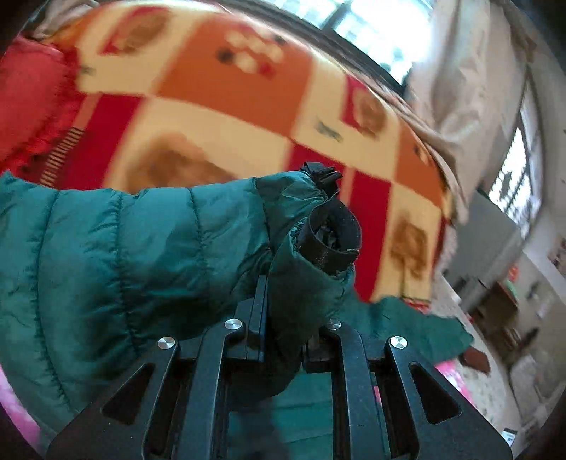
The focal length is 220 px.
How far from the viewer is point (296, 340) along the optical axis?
0.079 m

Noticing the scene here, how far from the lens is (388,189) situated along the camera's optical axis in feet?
1.428

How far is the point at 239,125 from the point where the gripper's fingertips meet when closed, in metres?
0.272

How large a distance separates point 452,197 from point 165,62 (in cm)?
83.1

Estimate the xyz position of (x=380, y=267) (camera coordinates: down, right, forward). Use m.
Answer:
(0.078, 0.222, 0.443)

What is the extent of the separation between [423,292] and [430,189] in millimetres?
285

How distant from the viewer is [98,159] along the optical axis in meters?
0.227

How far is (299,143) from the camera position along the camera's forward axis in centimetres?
34.6

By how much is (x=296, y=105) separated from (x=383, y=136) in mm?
219

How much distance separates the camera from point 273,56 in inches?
12.00

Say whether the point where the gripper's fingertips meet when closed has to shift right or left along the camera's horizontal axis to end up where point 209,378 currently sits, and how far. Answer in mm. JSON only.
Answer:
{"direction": "left", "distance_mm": 21}

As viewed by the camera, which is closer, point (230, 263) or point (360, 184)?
point (230, 263)

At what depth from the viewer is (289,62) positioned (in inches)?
12.48

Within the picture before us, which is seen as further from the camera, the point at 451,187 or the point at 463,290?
the point at 463,290

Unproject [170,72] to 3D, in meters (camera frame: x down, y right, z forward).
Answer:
(-0.260, -0.179, 0.251)

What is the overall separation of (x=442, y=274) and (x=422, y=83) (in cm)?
75.2

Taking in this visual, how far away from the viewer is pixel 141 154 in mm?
254

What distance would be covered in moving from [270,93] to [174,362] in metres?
0.379

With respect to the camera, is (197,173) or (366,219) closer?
(197,173)

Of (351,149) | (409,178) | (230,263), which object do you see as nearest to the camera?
(230,263)

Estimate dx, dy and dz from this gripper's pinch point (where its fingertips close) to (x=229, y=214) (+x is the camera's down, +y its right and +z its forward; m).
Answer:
(-0.046, -0.032, 0.006)

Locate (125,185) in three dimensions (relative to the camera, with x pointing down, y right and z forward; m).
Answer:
(-0.066, -0.219, 0.247)

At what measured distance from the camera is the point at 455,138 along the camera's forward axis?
507mm

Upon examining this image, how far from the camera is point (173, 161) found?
27.4 centimetres

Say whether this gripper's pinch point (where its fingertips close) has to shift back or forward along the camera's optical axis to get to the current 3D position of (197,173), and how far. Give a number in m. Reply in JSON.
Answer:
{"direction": "forward", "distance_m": 0.158}

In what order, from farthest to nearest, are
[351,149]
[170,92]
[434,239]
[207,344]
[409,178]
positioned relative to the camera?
[434,239] → [409,178] → [351,149] → [170,92] → [207,344]

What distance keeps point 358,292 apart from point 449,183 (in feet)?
1.588
